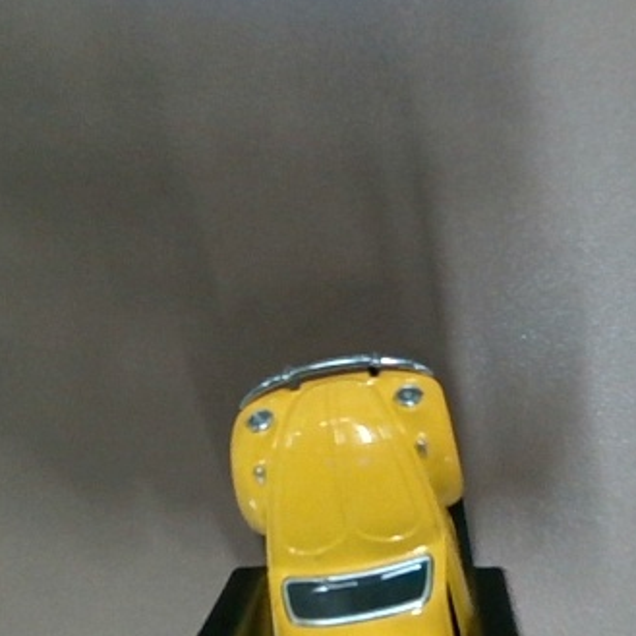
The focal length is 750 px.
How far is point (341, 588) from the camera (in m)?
0.131
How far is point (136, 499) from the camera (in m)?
0.165
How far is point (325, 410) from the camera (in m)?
0.136
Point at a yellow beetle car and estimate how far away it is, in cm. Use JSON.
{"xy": [346, 466], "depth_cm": 13.5}
